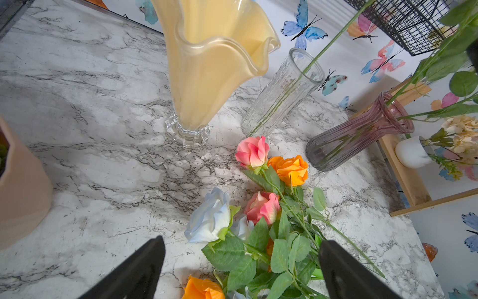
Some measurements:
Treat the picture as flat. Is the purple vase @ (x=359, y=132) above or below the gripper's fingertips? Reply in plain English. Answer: In the picture, the purple vase @ (x=359, y=132) is above the gripper's fingertips.
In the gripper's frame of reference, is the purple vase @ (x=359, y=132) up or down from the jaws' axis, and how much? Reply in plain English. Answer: Move the gripper 4 cm down.
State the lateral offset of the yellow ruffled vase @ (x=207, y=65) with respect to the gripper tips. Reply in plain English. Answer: 3 cm left.
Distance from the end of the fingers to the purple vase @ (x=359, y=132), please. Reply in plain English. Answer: 39 cm.
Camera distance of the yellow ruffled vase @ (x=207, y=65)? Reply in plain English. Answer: Around 17 cm.
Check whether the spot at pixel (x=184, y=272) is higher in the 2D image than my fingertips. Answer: No.
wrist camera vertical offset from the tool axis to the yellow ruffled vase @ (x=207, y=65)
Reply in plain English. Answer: Roughly 9 cm up.
